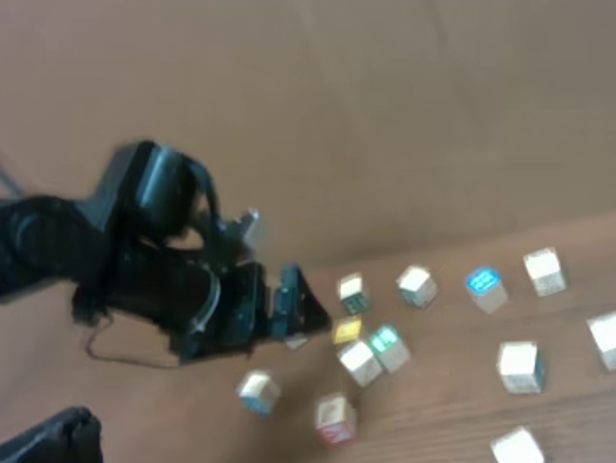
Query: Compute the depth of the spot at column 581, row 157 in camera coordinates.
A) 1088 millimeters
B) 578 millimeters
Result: B
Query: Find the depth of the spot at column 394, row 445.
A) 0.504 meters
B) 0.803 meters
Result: A
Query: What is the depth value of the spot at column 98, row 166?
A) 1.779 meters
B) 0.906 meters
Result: B
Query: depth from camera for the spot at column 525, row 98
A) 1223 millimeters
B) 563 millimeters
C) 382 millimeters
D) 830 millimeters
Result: B
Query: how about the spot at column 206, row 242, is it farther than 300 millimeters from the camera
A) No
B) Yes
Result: B
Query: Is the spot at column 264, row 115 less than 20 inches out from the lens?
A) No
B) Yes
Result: A
